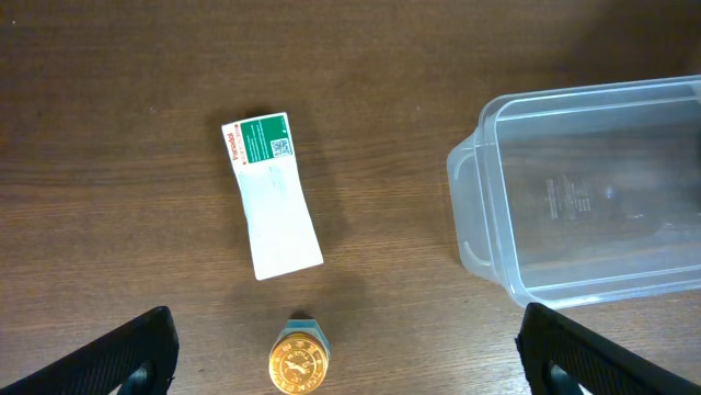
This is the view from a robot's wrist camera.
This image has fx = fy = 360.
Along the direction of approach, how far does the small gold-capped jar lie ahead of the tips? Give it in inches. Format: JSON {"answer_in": 3.7}
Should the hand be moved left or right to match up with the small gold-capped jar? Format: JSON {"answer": "left"}
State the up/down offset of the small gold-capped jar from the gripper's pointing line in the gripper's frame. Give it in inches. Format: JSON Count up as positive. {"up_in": -4.9}
